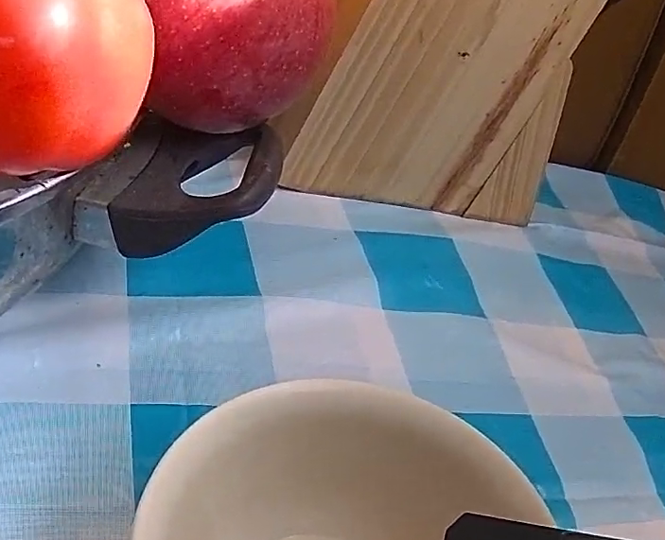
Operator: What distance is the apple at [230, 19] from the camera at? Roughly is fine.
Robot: 20 cm
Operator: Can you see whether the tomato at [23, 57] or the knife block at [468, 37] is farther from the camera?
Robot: The knife block
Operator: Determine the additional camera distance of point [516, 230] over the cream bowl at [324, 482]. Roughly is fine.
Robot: 22 cm
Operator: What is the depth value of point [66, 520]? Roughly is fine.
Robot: 19 cm
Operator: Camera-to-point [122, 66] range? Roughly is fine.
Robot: 17 cm
